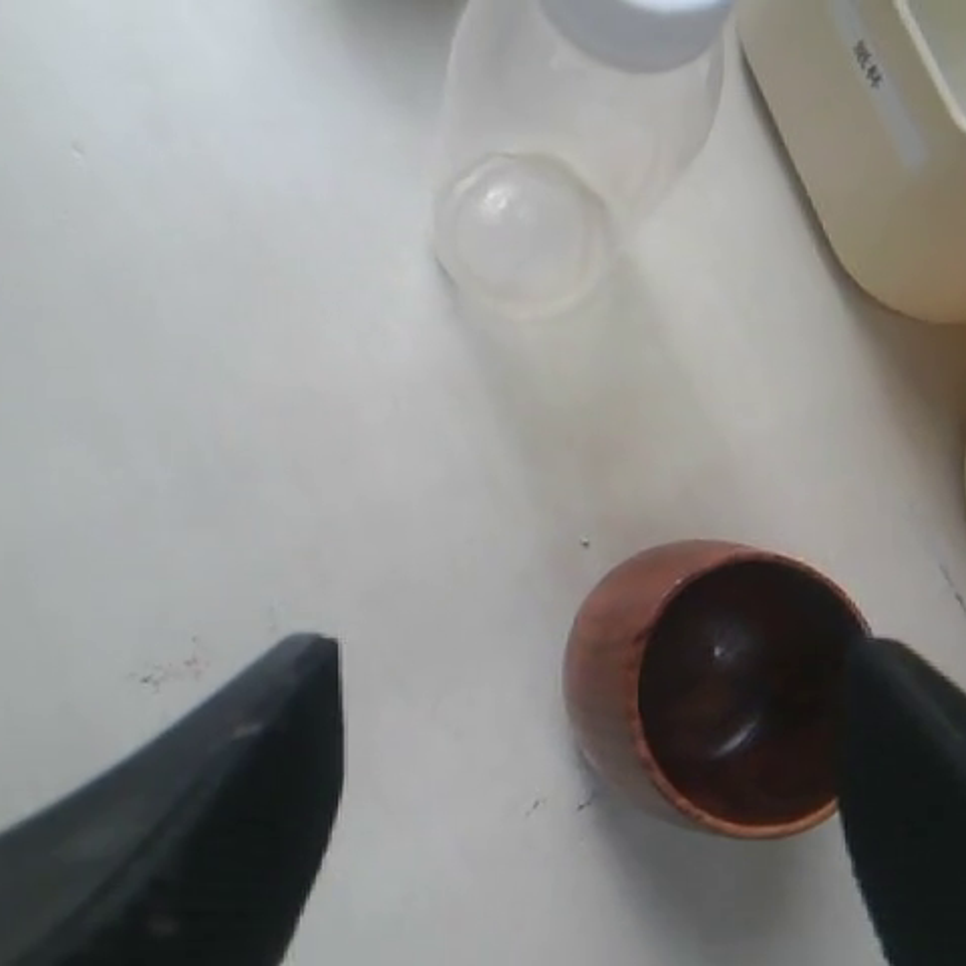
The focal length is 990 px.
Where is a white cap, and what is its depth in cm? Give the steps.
Location: (634, 35)
Edge pixels: (566, 36), (719, 36)
Span in the image = 719 - 566 = 153 px
True span ~ 2.9 cm
Distance = focal length * true span / span in the image = 990 * 2.9 / 153 = 18.8 cm
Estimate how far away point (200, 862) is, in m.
0.079
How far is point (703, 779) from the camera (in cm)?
27.4
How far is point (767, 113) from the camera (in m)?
0.349
